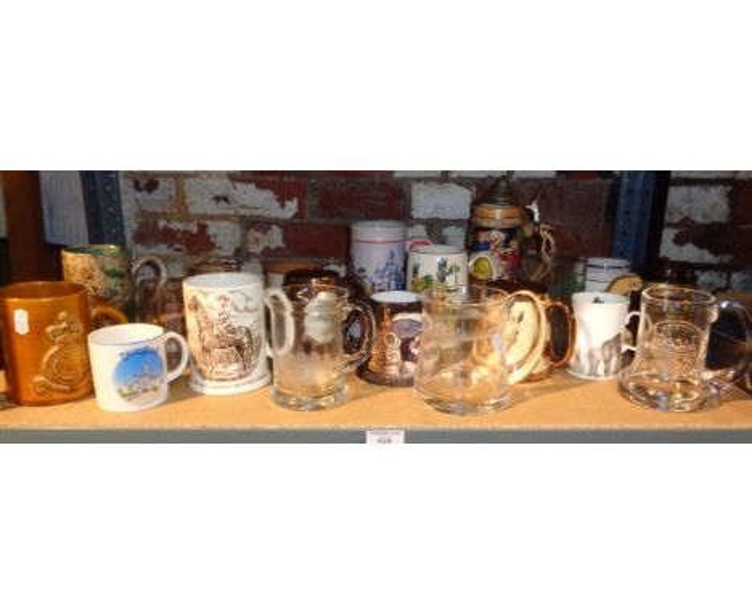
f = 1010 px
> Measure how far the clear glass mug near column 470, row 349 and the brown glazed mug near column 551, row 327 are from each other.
About 12.2 cm.
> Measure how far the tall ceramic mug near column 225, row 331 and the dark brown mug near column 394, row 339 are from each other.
About 17.9 cm.
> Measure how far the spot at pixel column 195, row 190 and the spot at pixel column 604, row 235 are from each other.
About 58.4 cm.
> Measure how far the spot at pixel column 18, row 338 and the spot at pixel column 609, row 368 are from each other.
About 62.3 cm.
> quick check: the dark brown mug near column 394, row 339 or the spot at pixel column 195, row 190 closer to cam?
The dark brown mug near column 394, row 339.
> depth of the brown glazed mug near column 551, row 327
About 113.1 cm.
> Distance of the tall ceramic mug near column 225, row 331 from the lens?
About 103.6 cm.
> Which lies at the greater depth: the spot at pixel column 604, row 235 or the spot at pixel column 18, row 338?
The spot at pixel column 604, row 235.
